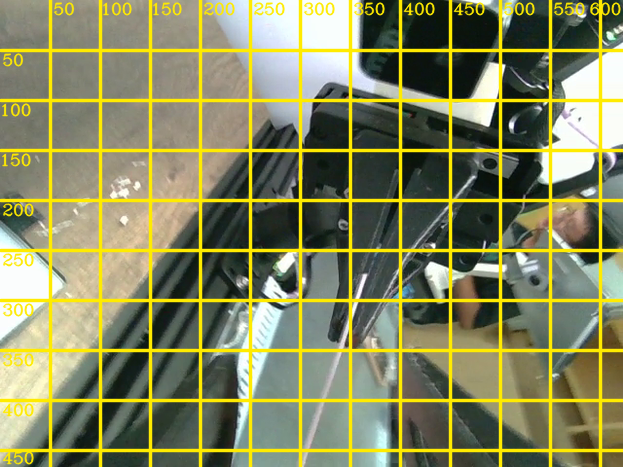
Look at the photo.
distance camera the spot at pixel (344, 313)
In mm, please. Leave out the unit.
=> 130
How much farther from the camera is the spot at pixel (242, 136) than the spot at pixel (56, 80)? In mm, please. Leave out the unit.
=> 247
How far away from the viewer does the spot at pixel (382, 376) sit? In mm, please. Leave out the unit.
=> 745
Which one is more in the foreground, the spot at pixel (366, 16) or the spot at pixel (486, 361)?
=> spot at pixel (366, 16)
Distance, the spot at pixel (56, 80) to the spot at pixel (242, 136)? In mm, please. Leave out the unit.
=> 269
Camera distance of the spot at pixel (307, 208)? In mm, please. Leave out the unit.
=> 427
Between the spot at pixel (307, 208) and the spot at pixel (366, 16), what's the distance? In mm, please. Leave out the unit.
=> 314
